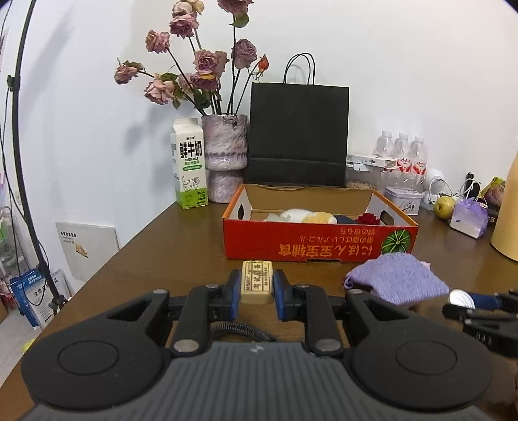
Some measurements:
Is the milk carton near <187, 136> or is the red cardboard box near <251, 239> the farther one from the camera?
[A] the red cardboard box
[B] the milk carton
B
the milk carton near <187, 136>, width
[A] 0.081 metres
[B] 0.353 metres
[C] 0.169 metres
A
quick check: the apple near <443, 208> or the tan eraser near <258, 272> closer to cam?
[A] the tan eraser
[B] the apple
A
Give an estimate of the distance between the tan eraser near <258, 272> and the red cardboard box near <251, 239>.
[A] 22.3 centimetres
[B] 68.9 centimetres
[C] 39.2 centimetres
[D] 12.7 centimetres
A
